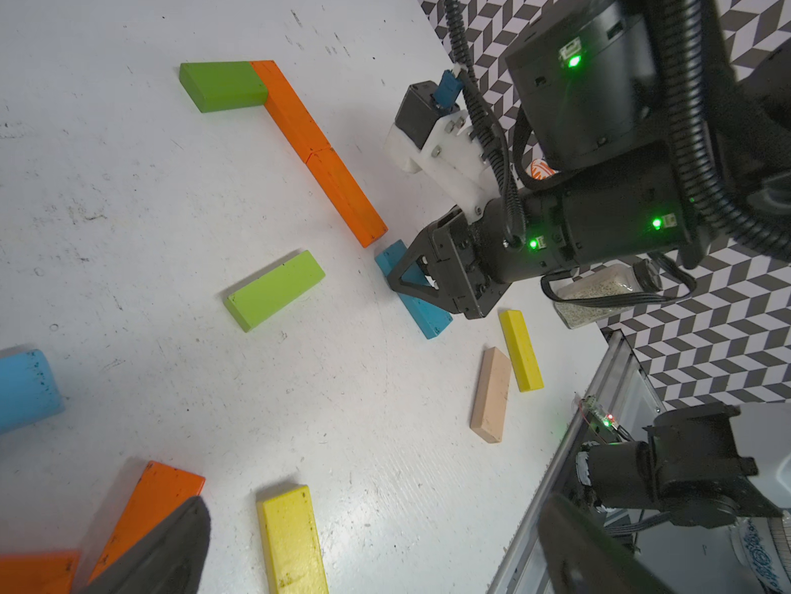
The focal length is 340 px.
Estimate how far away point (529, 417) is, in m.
0.374
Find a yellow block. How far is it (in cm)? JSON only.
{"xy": [288, 529], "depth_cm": 19.2}
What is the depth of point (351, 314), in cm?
28.5
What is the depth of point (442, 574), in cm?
25.1
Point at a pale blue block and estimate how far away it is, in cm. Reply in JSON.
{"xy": [17, 383], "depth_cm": 15.0}
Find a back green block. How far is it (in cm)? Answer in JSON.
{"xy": [222, 85], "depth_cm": 27.0}
